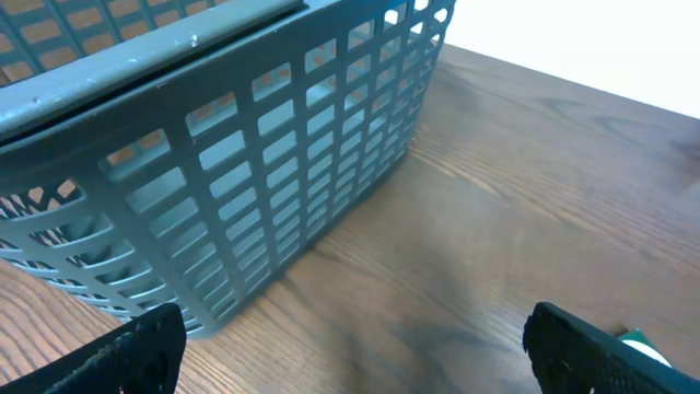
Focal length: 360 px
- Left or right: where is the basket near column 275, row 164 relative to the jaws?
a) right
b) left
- b)
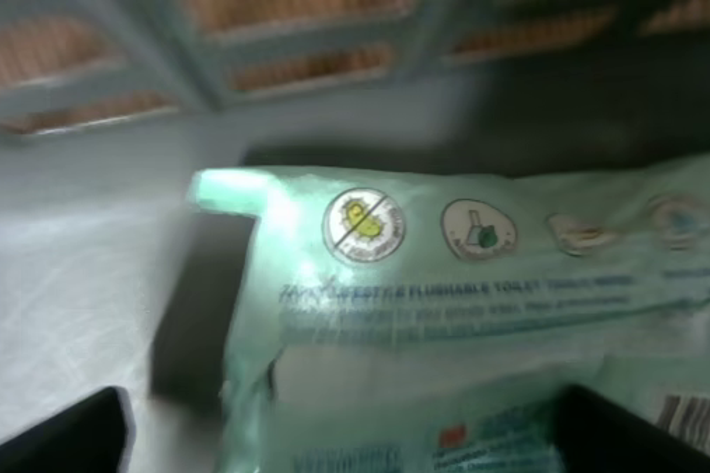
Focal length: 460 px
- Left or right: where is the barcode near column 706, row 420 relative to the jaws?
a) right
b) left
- a)
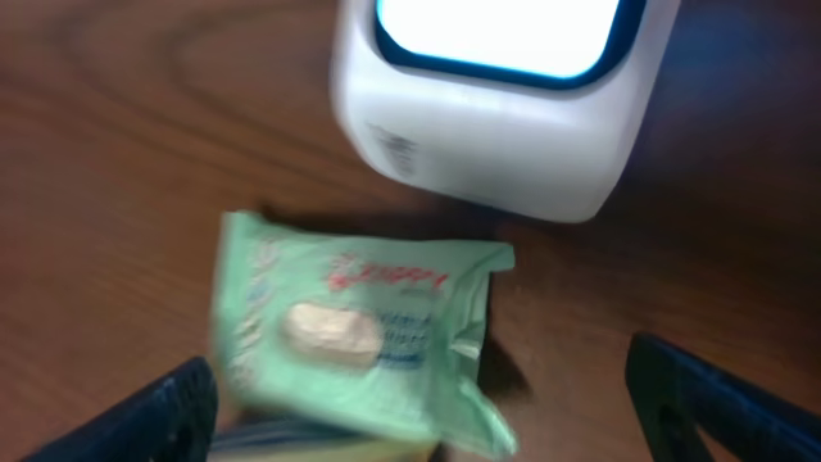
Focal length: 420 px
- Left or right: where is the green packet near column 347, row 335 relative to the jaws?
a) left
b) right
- a)
